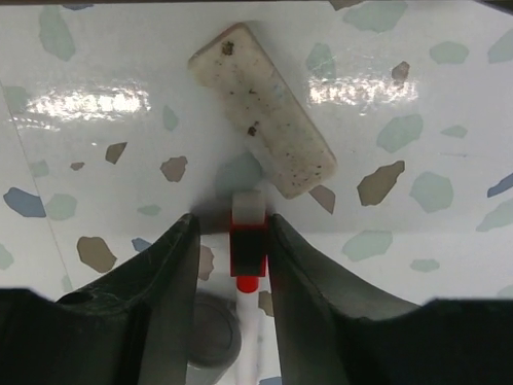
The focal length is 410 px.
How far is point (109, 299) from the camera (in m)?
0.074
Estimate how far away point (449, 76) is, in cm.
12.3
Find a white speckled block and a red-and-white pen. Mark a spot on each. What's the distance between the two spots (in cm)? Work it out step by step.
White speckled block: pixel (261, 110), depth ≈ 11.7 cm
Red-and-white pen: pixel (248, 246), depth ≈ 14.3 cm
Offset across the image ≈ 4.4 cm
Depth offset = 14.3 - 11.7 = 2.6 cm
Total distance = sqrt(offset across the image^2 + depth offset^2) = sqrt(4.4^2 + 2.6^2) = 5.1 cm
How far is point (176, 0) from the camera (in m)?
0.073
